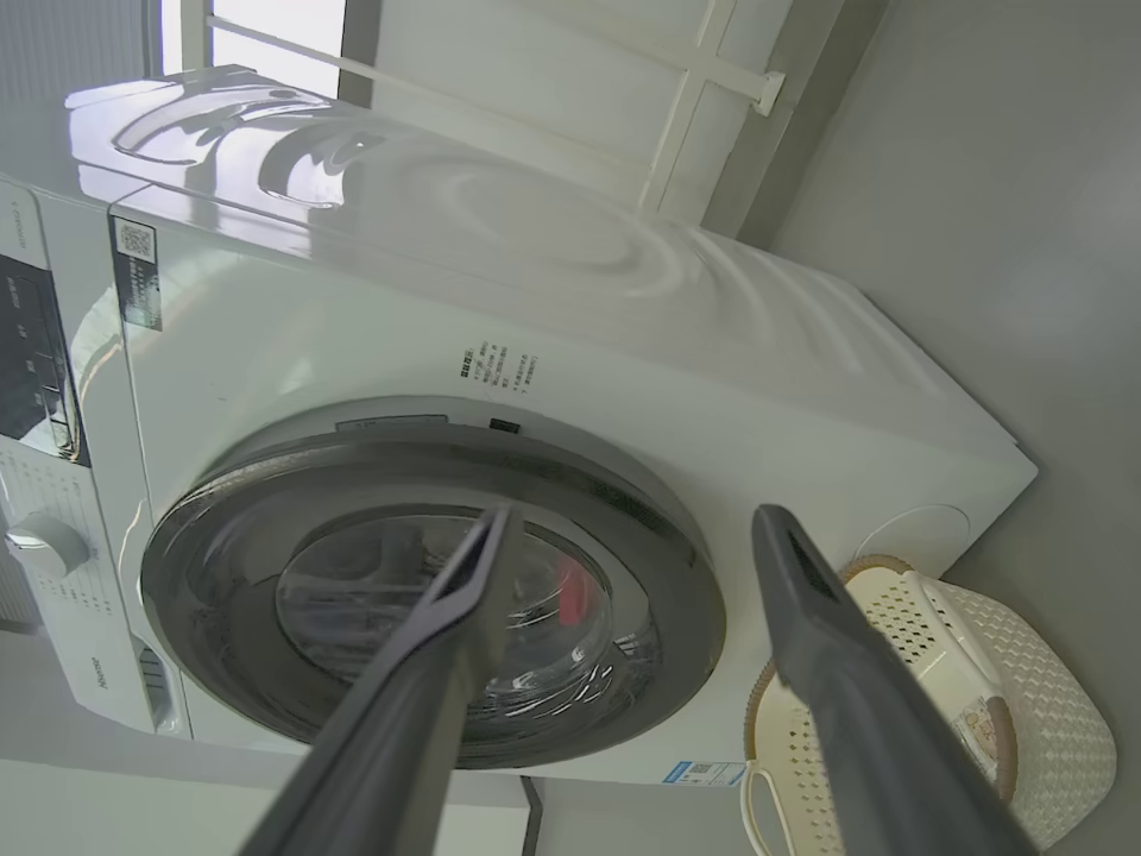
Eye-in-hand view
estimated width of the control knob: 5.7 centimetres
the control knob z-depth: 43.5 centimetres
